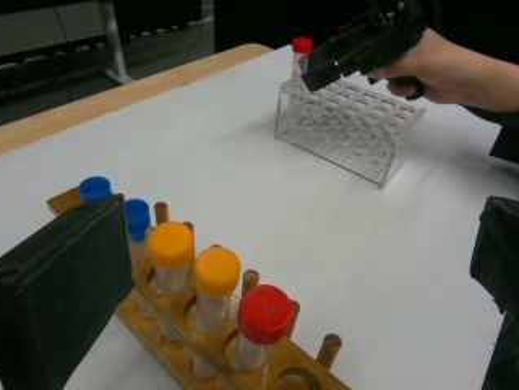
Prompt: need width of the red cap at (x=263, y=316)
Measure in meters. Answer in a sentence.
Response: The true width of the red cap at (x=263, y=316) is 0.020 metres.

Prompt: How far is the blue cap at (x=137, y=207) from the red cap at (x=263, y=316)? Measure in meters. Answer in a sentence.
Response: distance from the blue cap at (x=137, y=207) to the red cap at (x=263, y=316) is roughly 0.093 metres

